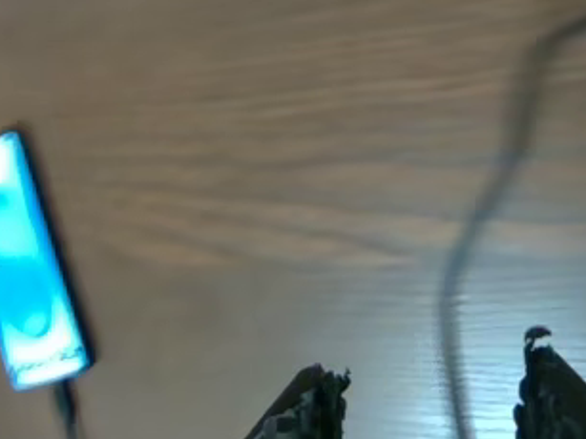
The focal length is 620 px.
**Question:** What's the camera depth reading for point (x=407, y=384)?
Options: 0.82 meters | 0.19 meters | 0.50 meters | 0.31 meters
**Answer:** 0.31 meters

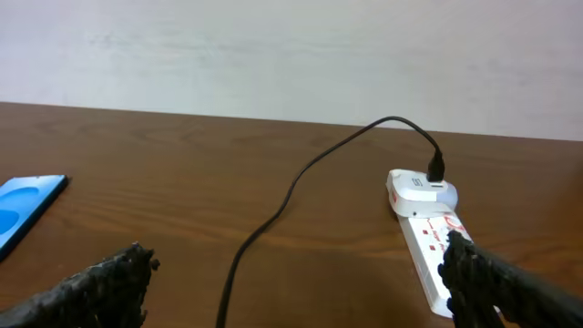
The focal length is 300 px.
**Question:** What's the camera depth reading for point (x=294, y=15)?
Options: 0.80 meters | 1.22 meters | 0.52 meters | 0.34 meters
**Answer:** 0.52 meters

